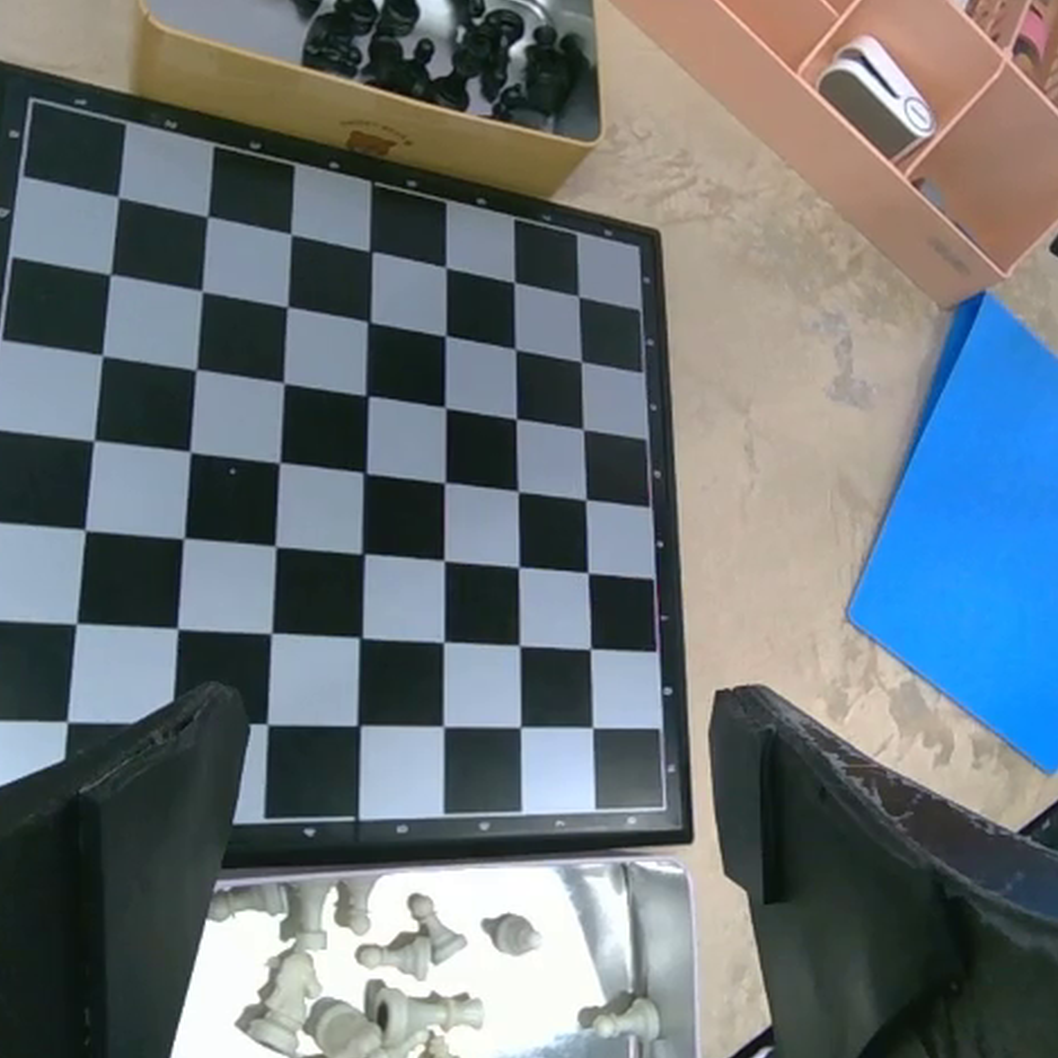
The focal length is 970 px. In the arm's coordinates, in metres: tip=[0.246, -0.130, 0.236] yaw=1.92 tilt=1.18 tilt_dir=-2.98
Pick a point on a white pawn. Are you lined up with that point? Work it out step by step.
White pawn: at (450, 941)
Spot straight below the gripper: (260, 786)
Error right in the image ≈ 0.072 m
Error up in the image ≈ -0.051 m
Image right, in the arm's axes = (cos(yaw), sin(yaw)) = (cos(1.92), sin(1.92)) = (-0.342, 0.940)
Image up, in the arm's axes = (-sin(yaw), cos(yaw)) = (-0.940, -0.342)
Move = error right * image right + error up * image up = 0.072 * (-0.342, 0.940) + (-0.051) * (-0.940, -0.342) = (0.023, 0.085) m
Goal = tip + move = (0.246, -0.130) + (0.023, 0.085) = (0.269, -0.045) m
Distance to move = sqrt(0.023^2 + 0.085^2) = 0.088 m
Lined up (within 0.02 m)? 0.088 >= 0.02, so no
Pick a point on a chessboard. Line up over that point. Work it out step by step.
Chessboard: at (303, 479)
Spot straight below the gripper: (260, 786)
Error right in the image ≈ 0.005 m
Error up in the image ≈ 0.111 m
Image right, in the arm's axes = (cos(yaw), sin(yaw)) = (cos(1.92), sin(1.92)) = (-0.342, 0.940)
Image up, in the arm's axes = (-sin(yaw), cos(yaw)) = (-0.940, -0.342)
Move = error right * image right + error up * image up = 0.005 * (-0.342, 0.940) + 0.111 * (-0.940, -0.342) = (-0.106, -0.033) m
Goal = tip + move = (0.246, -0.130) + (-0.106, -0.033) = (0.140, -0.163) m
Distance to move = sqrt((-0.106)^2 + (-0.033)^2) = 0.111 m
Lined up to begin with (within 0.02 m)? 0.111 >= 0.02, so no
